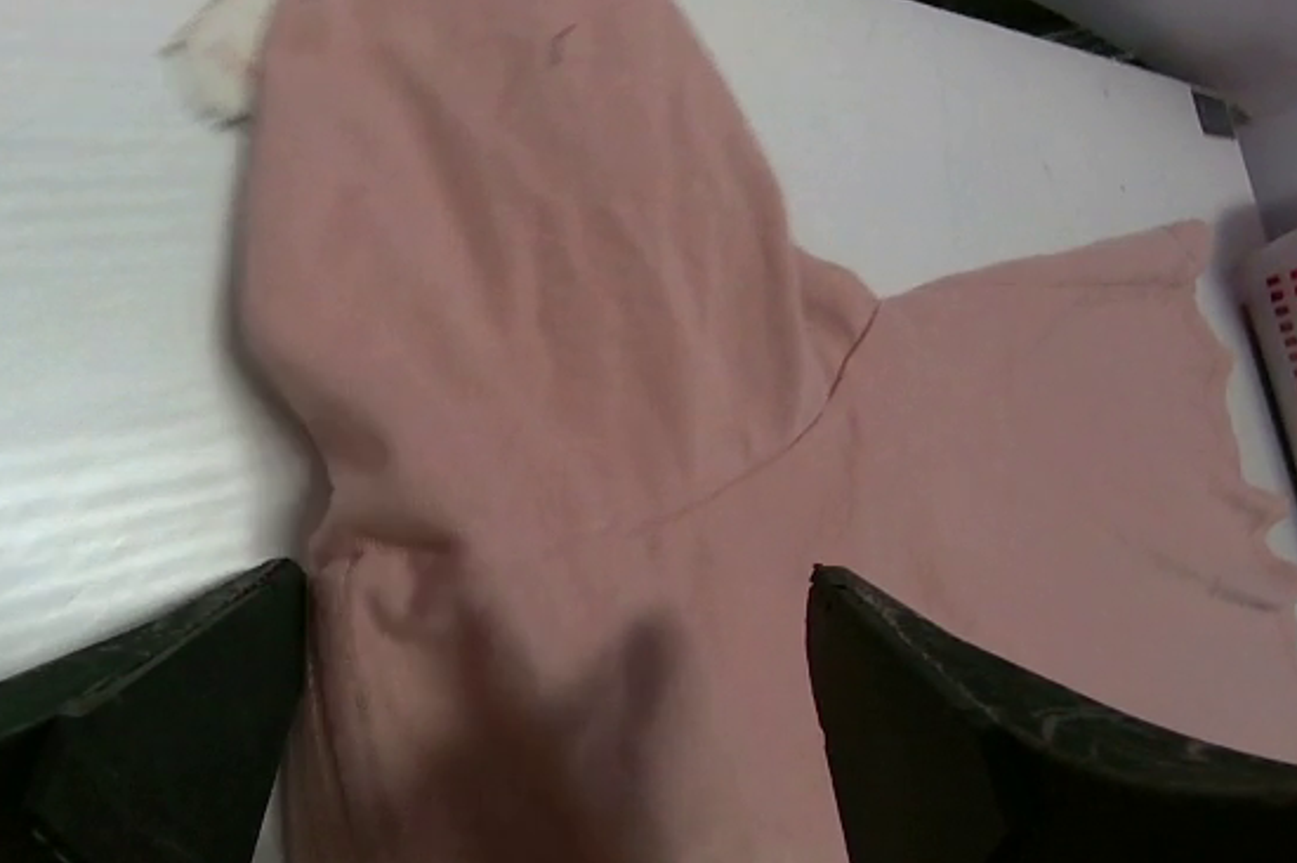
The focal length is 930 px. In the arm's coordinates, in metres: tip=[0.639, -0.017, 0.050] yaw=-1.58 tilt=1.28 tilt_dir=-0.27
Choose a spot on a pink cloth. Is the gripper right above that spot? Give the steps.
Pink cloth: at (597, 411)
Spot straight below the gripper: (477, 601)
Offset right in the picture ~ 0.030 m
Offset up in the picture ~ 0.043 m
Picture right, in the arm's axes = (cos(yaw), sin(yaw)) = (cos(-1.58), sin(-1.58)) = (-0.009, -1.000)
Picture up, in the arm's axes = (-sin(yaw), cos(yaw)) = (1.000, -0.009)
Move = offset right * picture right + offset up * picture up = 0.030 * (-0.009, -1.000) + 0.043 * (1.000, -0.009) = (0.043, -0.030) m
Goal = tip + move = (0.639, -0.017) + (0.043, -0.030) = (0.682, -0.047) m
Length of the move = sqrt(0.043**2 + (-0.030)**2) = 0.052 m
Lined up (within 0.02 m)? 0.052 >= 0.02, so no
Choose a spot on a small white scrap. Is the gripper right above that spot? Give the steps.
Small white scrap: at (211, 57)
Spot straight below the gripper: (477, 601)
Offset right in the picture ~ -0.056 m
Offset up in the picture ~ 0.091 m
Picture right, in the arm's axes = (cos(yaw), sin(yaw)) = (cos(-1.58), sin(-1.58)) = (-0.009, -1.000)
Picture up, in the arm's axes = (-sin(yaw), cos(yaw)) = (1.000, -0.009)
Move = offset right * picture right + offset up * picture up = -0.056 * (-0.009, -1.000) + 0.091 * (1.000, -0.009) = (0.092, 0.055) m
Goal = tip + move = (0.639, -0.017) + (0.092, 0.055) = (0.731, 0.038) m
Length of the move = sqrt(0.092**2 + 0.055**2) = 0.107 m
Lined up (within 0.02 m)? 0.107 >= 0.02, so no
